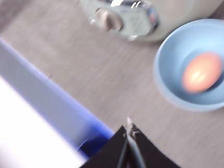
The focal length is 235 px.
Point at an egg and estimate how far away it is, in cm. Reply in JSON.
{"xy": [202, 71], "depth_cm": 31.4}
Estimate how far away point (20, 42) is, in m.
0.467
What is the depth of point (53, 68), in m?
0.425
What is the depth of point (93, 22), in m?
0.366
